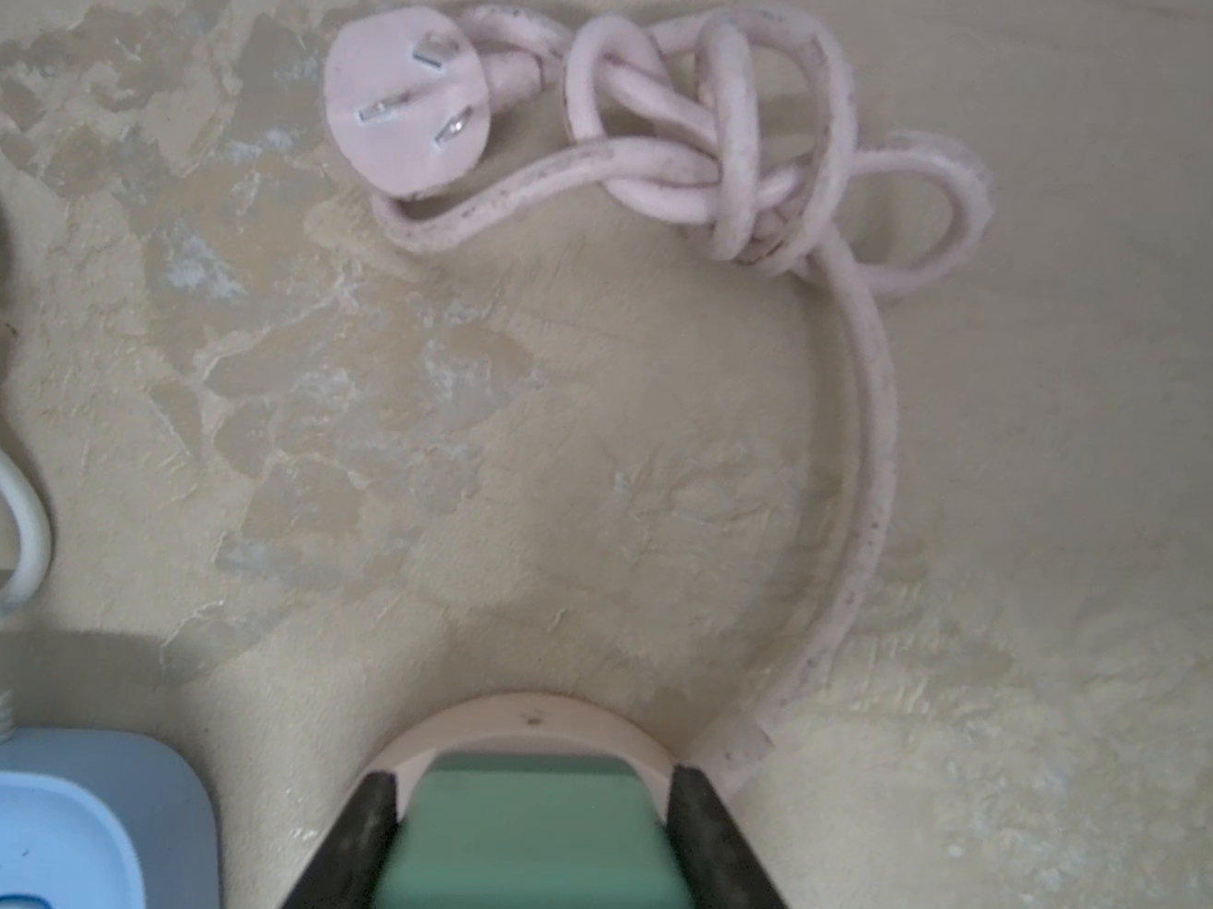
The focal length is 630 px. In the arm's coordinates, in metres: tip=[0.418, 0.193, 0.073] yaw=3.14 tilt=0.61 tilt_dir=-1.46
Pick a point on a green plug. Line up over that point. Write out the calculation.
Green plug: pixel (531, 866)
Going straight down, the gripper lands at: (522, 819)
Error right in the picture ≈ 0.003 m
Error up in the picture ≈ 0.003 m
Picture right, in the arm's axes = (cos(yaw), sin(yaw)) = (cos(3.14), sin(3.14)) = (-1.000, 0.002)
Picture up, in the arm's axes = (-sin(yaw), cos(yaw)) = (-0.002, -1.000)
Move = error right × picture right + error up × picture up = 0.003 × (-1.000, 0.002) + 0.003 × (-0.002, -1.000) = (-0.003, -0.003) m
Goal = tip + move = (0.418, 0.193) + (-0.003, -0.003) = (0.415, 0.190) m
Distance to move = √((-0.003)² + (-0.003)²) = 0.004 m
Lined up before moving (within 0.02 m)? 0.004 < 0.02, so yes
